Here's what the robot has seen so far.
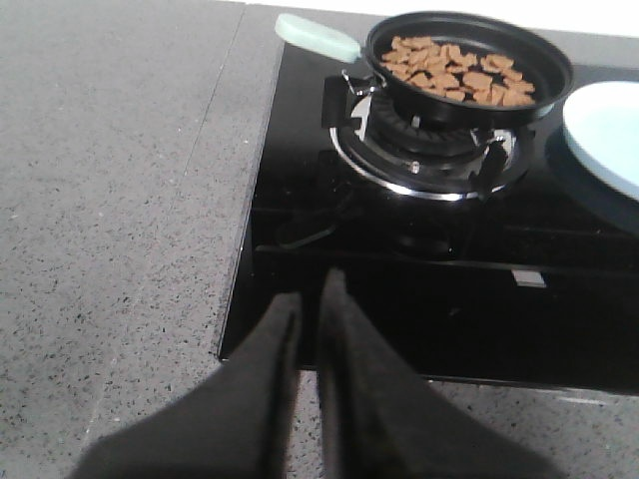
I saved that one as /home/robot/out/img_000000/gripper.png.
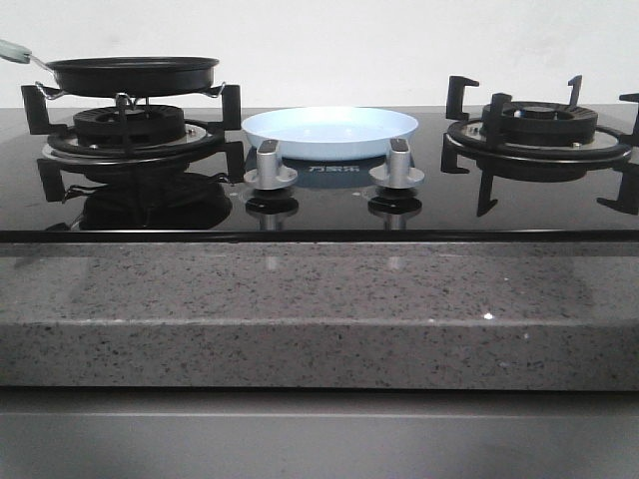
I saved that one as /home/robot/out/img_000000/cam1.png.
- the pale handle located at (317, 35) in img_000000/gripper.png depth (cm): 34.5
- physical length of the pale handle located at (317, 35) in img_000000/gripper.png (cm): 6.5
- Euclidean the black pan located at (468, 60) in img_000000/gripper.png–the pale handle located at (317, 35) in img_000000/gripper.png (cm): 15.5
